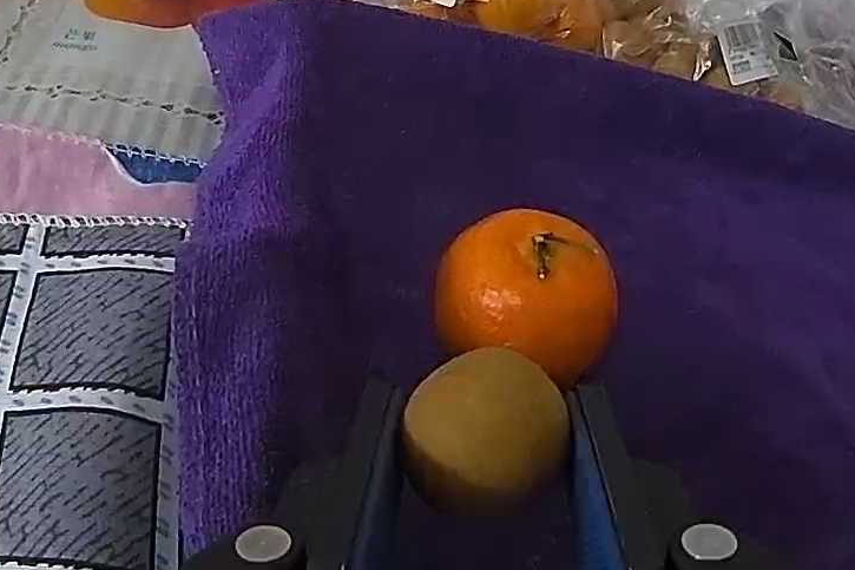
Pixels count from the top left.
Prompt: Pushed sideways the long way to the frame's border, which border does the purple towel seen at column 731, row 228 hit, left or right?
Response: Left

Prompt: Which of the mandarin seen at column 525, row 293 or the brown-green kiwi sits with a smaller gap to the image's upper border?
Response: The mandarin

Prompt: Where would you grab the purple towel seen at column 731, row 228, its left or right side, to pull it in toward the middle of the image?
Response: Left

